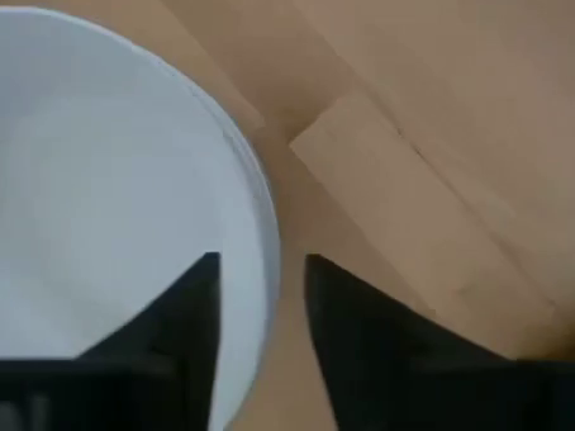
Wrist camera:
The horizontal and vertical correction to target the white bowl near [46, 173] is 3 inches to the left and 0 inches up.
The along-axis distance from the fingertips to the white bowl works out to 2 inches.
